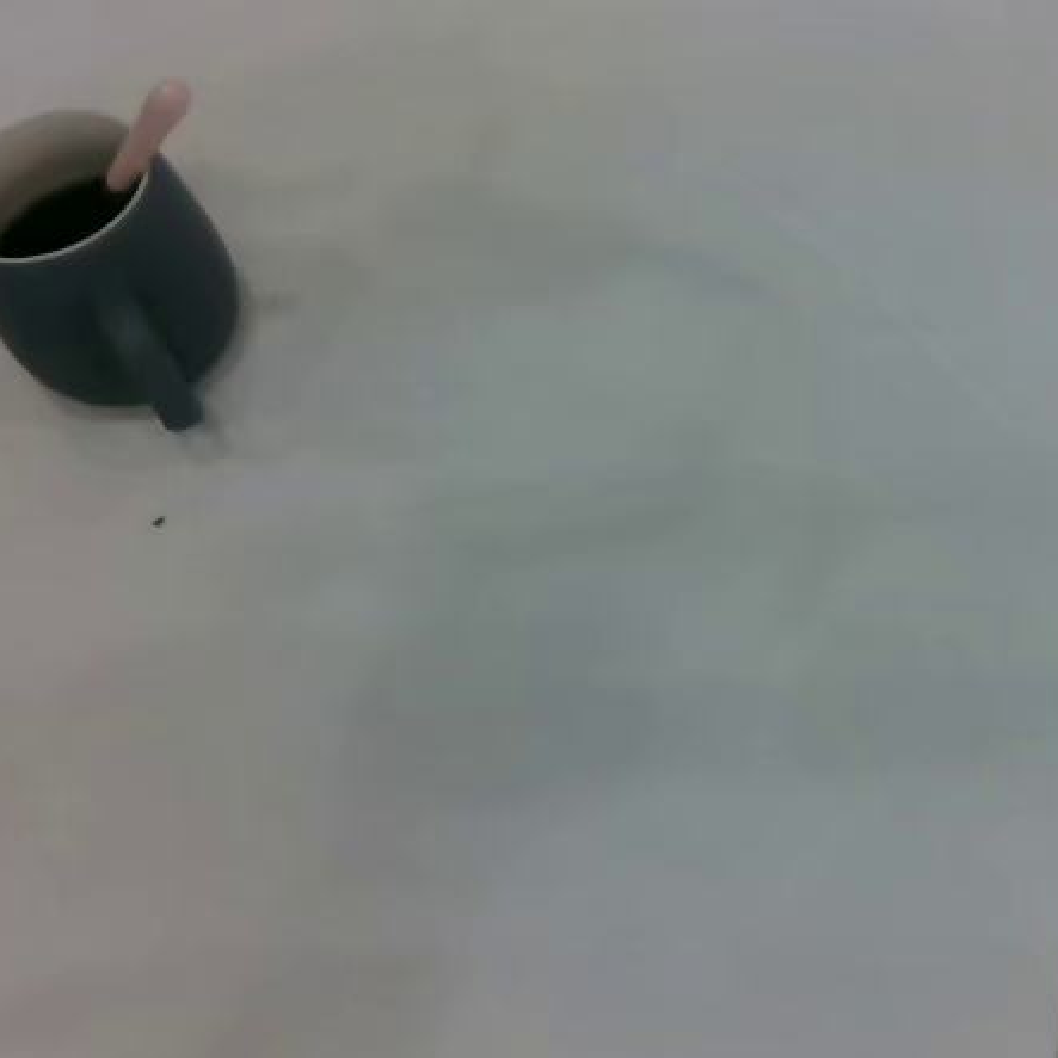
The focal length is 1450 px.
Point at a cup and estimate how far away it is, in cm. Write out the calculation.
Pixel: (120, 321)
Opposite edges: (3, 342), (201, 209)
Span in pixels = sqrt((201 - 3)**2 + (342 - 209)**2) = 239 px
True span ~ 9.0 cm
Distance = focal length * true span / span in pixels = 1450 * 9.0 / 239 = 54.6 cm
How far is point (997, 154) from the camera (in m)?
0.650
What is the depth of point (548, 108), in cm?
67.6
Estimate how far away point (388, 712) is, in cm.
52.4
